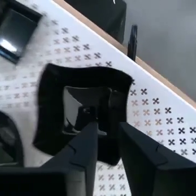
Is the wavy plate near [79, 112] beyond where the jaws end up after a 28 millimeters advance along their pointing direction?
Yes.

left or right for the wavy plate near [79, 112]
Left.

